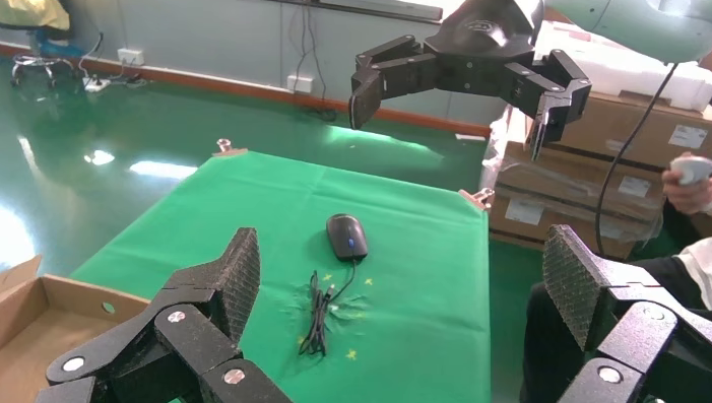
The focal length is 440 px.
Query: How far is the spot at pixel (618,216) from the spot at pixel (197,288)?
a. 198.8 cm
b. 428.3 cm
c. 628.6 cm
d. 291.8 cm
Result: a
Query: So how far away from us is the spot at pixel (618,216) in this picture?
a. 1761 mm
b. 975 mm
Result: a
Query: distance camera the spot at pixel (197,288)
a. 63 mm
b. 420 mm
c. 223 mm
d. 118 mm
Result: d
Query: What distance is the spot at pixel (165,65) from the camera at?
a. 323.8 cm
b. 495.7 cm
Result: a
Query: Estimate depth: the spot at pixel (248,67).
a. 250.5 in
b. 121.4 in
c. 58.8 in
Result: b
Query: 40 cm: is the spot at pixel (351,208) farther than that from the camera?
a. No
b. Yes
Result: b
